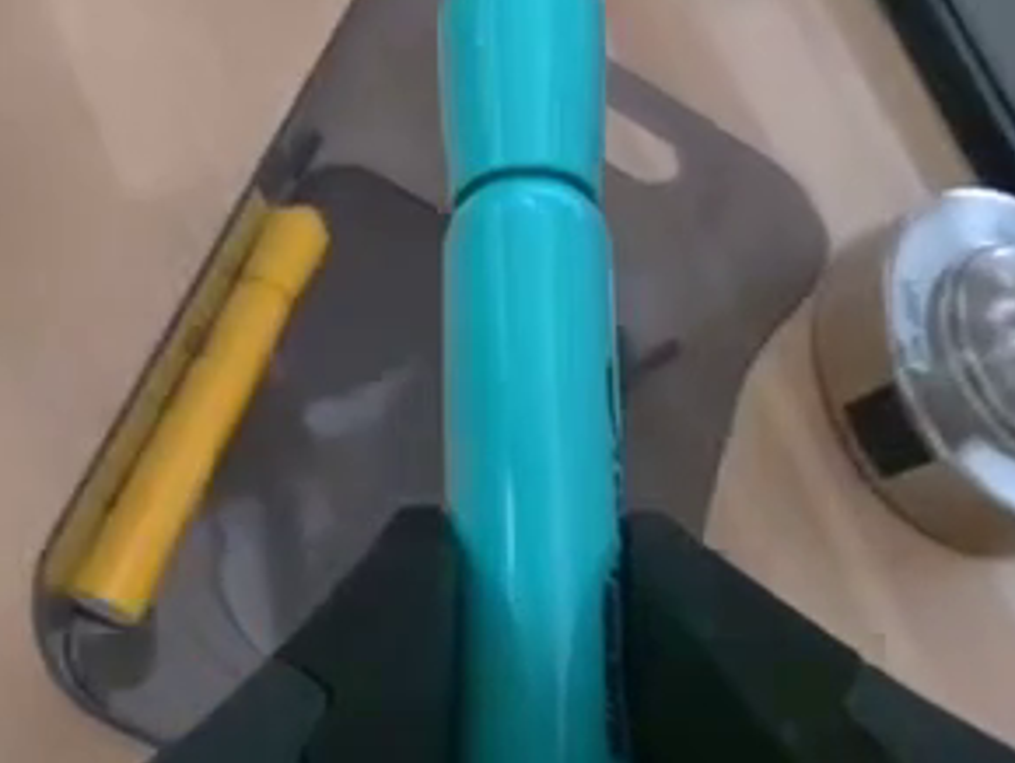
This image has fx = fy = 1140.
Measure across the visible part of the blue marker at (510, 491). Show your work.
True size ≈ 1.5 cm
Edges: (450, 493), (618, 488)
Apparent size = sqrt((618 - 450)^2 + (493 - 488)^2) = 168 px
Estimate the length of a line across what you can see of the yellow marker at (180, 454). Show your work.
True size ≈ 11.9 cm
Edges: (102, 611), (303, 207)
Apparent size = sqrt((303 - 102)^2 + (611 - 207)^2) = 451 px
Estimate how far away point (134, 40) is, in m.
0.334
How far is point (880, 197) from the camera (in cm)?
43.8
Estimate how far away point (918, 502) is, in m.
0.376
